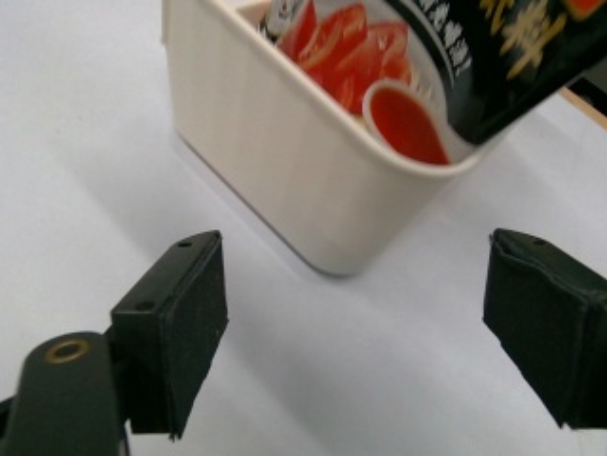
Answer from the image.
Q: Give the depth of the surface at (287, 179) relative to the camera. In centimeters, please. Leave out the unit.
A: 16.5
Q: From the camera's point of view, how much farther is the surface at (48, 80) than the surface at (437, 390)? In centimeters, please. Leave out the unit.
A: 3.1
Q: Say whether the surface at (357, 147) is located less than 8 cm from the camera that shot this. (Y/N)
A: N.
Q: Of the two, the surface at (577, 380) and the surface at (253, 156), which one is farther back?
A: surface at (253, 156)
Q: What is the distance between the camera and the surface at (520, 380)? In centimeters, please. Leave out the unit.
A: 20.1
